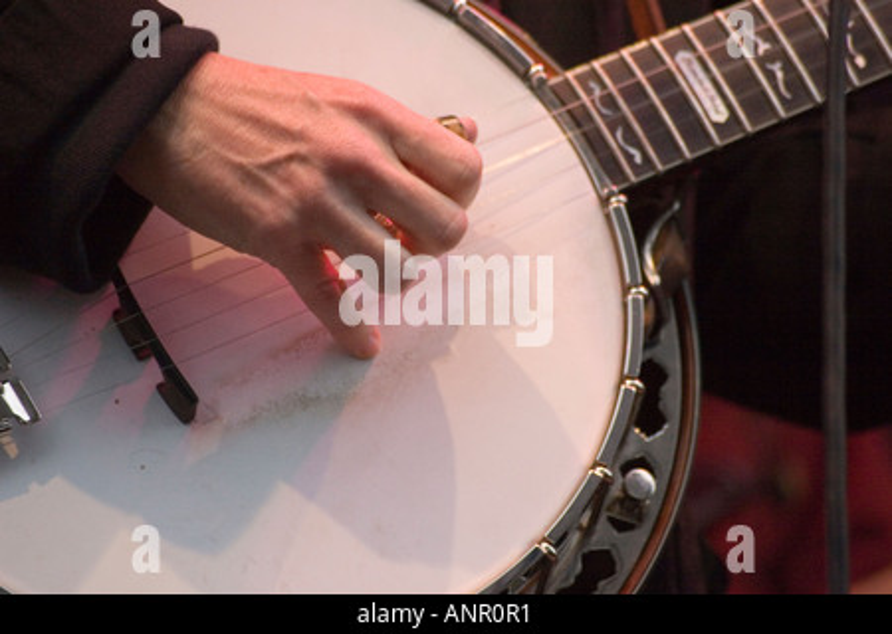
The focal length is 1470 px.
the fret at (672, 100) tip-to-tip length: 4.8 centimetres.
the fret marker at (702, 88) size along longest axis: 3.1 centimetres.
camera range to the fret at (672, 100): 55.4 centimetres.
the fret marker at (702, 88) depth (from camera): 55.6 centimetres.
